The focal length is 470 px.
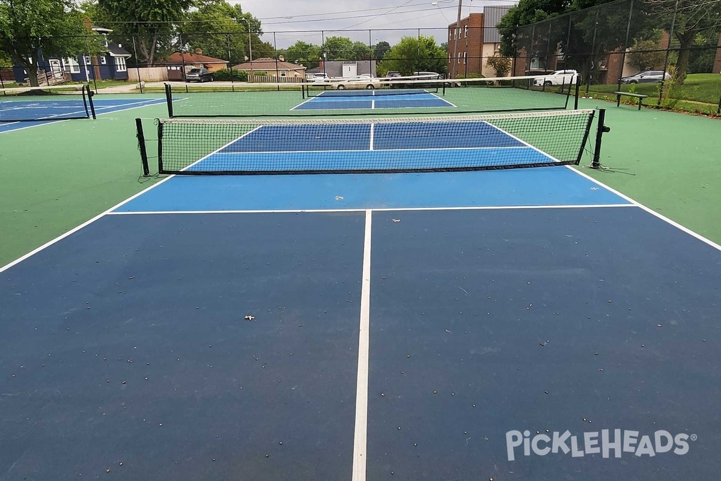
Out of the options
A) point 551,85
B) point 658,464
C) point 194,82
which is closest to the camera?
point 658,464

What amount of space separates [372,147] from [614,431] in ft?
29.1

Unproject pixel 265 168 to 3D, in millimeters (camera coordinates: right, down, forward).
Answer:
(-1777, -1359, 8875)

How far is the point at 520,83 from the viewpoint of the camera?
104 ft

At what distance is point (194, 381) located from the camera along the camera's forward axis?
303 centimetres

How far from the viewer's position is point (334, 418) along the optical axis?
2.70 metres

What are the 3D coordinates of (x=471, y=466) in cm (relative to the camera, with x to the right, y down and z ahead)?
(56, 114, 238)

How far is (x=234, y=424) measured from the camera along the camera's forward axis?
8.75 feet

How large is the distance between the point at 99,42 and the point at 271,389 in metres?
44.3

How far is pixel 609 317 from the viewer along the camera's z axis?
12.0 feet

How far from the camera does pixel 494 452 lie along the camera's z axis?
8.05 ft

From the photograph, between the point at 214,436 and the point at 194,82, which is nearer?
the point at 214,436

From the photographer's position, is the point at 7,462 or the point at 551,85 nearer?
the point at 7,462

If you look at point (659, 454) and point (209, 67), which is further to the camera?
point (209, 67)

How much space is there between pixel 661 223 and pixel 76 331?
240 inches

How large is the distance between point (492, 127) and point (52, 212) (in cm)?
1075

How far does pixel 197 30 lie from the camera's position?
63844 mm

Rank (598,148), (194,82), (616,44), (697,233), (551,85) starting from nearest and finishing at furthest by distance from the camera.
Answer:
(697,233) < (598,148) < (616,44) < (551,85) < (194,82)

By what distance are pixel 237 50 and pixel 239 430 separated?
8308 centimetres

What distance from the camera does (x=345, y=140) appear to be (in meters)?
11.7

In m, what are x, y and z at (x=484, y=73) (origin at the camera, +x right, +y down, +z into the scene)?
(12.25, -16.52, 46.66)

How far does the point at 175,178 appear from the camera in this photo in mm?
8055

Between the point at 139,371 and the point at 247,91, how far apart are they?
103 feet
